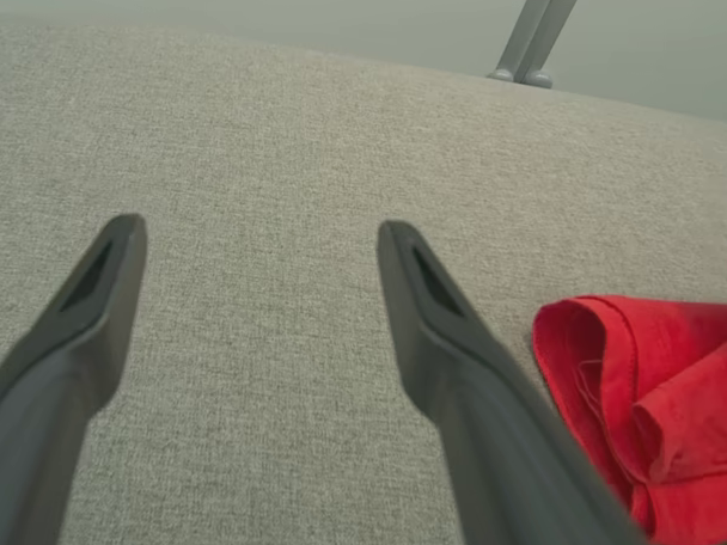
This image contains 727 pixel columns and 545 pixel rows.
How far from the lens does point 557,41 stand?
763mm

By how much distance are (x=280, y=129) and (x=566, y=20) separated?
554 millimetres

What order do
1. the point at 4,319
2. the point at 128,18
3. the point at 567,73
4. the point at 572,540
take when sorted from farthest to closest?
the point at 567,73 > the point at 128,18 > the point at 4,319 > the point at 572,540

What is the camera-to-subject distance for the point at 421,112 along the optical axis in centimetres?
38.6

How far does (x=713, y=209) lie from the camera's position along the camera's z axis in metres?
0.383

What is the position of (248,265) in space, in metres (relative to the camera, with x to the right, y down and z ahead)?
(-0.050, -0.003, 0.254)

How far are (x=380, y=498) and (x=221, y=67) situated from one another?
28.8 centimetres

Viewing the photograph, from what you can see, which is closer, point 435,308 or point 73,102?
point 435,308

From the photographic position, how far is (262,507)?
0.194 meters

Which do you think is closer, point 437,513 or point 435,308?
point 435,308

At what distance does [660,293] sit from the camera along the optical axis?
0.314 m

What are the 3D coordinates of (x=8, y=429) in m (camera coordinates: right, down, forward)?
(-0.040, 0.018, 0.062)

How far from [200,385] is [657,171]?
12.82 inches

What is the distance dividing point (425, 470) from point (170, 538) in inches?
3.51

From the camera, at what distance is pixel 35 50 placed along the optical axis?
33.9cm

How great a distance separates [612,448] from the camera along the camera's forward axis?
0.230m

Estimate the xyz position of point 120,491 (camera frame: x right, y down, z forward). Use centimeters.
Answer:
(-7.7, 7.0, 18.2)

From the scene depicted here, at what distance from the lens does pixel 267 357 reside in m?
0.228

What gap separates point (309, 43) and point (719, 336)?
1.929 feet

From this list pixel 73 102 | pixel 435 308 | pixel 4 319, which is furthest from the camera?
pixel 73 102

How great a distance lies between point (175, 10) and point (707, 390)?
2.142ft

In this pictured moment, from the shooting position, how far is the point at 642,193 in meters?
0.376
